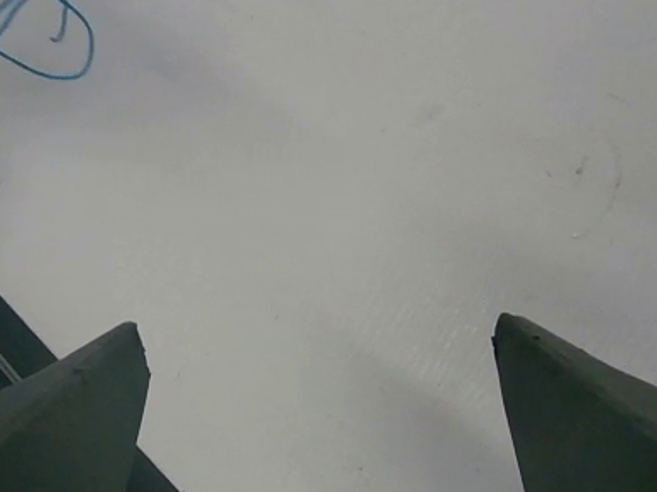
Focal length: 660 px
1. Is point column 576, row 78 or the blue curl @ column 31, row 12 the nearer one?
Point column 576, row 78.
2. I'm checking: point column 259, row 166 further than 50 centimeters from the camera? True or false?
False.
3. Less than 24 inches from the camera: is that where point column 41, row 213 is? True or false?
True.
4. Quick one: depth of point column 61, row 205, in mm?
429 millimeters.
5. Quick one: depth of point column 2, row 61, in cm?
50.7 centimeters.
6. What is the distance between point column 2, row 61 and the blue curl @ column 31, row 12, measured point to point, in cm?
4.4 centimeters.
